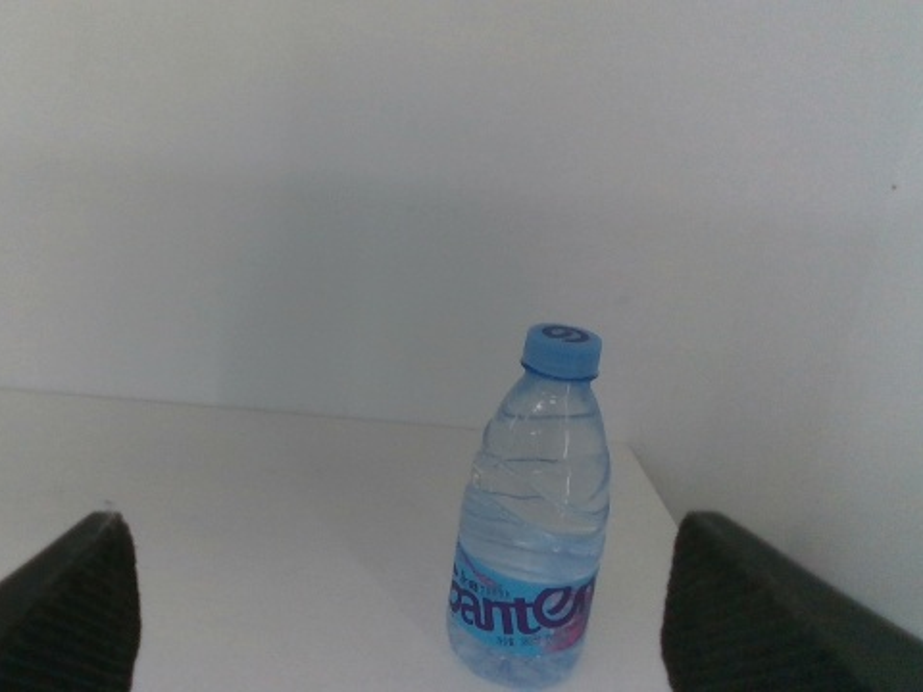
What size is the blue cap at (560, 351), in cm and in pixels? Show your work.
Physical size ~ 3.0 cm
Endpoints: (526, 346), (598, 358)
Size in the image = sqrt((598 - 526)**2 + (358 - 346)**2) = 73 px
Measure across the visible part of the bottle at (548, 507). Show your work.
Physical size ~ 6.4 cm
Endpoints: (463, 494), (606, 516)
Size in the image = sqrt((606 - 463)**2 + (516 - 494)**2) = 145 px
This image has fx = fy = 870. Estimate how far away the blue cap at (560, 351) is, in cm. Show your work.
Distance from the camera = focal length * physical size / size in the image = 870 * 3.0 / 73 = 35.8 cm
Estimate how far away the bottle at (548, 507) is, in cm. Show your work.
Distance from the camera = focal length * physical size / size in the image = 870 * 6.4 / 145 = 38.4 cm
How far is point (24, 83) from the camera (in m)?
0.575
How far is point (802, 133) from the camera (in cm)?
58.1
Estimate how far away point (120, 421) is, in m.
0.624
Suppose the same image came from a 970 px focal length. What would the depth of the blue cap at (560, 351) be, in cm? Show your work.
Distance from the camera = focal length * physical size / size in the image = 970 * 3.0 / 73 = 39.9 cm
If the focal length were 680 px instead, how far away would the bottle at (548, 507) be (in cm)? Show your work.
Distance from the camera = focal length * physical size / size in the image = 680 * 6.4 / 145 = 30.0 cm
